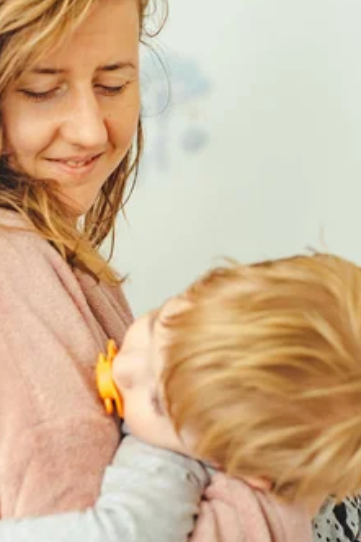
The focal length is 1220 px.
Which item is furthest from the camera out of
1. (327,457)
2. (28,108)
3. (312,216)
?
(312,216)

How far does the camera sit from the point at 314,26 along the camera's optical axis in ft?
6.82

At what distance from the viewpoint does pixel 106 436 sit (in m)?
1.03

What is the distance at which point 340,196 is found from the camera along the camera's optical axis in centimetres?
204

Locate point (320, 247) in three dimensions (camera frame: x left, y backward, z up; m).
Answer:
(-0.23, -2.01, 0.04)

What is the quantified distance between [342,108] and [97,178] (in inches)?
34.8

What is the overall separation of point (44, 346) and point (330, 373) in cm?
25

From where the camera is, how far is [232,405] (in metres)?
0.97

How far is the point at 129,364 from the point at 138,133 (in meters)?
0.66

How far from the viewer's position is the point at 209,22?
2.18 meters

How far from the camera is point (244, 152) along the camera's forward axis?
6.99ft

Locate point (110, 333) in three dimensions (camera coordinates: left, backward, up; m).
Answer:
(0.07, -1.17, -0.06)

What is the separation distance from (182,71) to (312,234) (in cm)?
40

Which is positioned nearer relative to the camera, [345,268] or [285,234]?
[345,268]

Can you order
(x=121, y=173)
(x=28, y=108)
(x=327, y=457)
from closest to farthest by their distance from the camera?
(x=327, y=457) < (x=28, y=108) < (x=121, y=173)

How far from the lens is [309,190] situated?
207 centimetres

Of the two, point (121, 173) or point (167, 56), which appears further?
point (167, 56)

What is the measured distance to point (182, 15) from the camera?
2205 millimetres

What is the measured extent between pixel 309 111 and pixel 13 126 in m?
0.98

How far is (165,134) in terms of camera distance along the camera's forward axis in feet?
7.25

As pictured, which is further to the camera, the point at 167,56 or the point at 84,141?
the point at 167,56

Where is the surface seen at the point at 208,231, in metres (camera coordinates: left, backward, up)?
(-0.05, -2.16, 0.07)

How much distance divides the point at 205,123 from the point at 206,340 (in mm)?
1246
